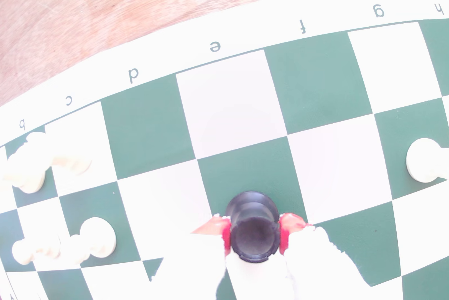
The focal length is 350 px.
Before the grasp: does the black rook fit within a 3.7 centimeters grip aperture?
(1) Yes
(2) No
1
